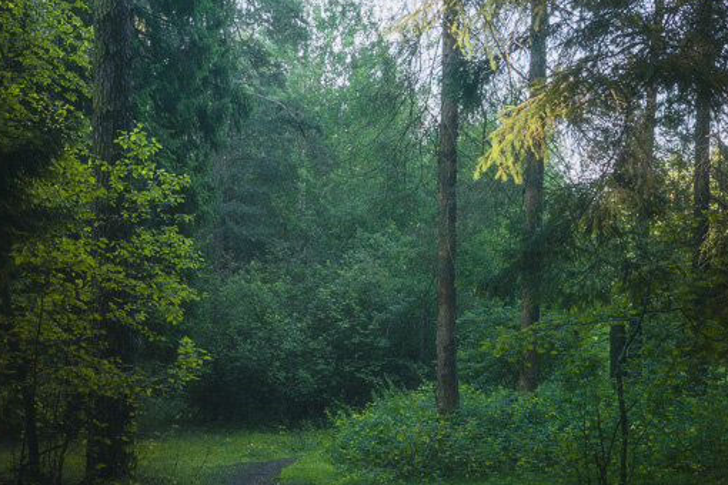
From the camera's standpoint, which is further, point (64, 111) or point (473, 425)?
point (473, 425)

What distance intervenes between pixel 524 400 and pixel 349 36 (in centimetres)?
2185

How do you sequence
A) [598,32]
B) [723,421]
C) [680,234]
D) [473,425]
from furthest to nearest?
[473,425]
[723,421]
[680,234]
[598,32]

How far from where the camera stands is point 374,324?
88.4 ft

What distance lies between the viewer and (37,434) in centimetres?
1057

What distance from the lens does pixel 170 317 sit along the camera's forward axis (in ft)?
35.5

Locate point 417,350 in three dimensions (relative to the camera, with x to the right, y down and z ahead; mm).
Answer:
(1668, 3334, 27942)

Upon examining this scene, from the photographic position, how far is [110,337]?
11.6 meters

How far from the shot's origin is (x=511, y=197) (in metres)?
25.4

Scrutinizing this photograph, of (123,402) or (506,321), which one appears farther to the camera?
(506,321)

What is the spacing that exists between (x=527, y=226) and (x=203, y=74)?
896 centimetres

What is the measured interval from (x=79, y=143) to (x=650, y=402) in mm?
7447

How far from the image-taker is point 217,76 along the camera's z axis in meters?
21.7

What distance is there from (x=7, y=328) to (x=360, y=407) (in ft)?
55.9

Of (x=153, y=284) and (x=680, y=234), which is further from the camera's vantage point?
(x=153, y=284)

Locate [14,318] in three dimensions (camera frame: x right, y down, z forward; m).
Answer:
(-3.73, 0.82, 9.79)

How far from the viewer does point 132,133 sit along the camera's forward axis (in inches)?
461

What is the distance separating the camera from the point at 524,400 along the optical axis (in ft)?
54.8

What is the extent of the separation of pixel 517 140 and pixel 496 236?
61.1 feet

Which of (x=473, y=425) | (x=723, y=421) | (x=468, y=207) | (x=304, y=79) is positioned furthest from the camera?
(x=304, y=79)

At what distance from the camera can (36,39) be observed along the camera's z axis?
36.5ft

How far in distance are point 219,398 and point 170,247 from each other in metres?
15.2

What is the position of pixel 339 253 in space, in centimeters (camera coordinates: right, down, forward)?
(-87, 39, 3250)
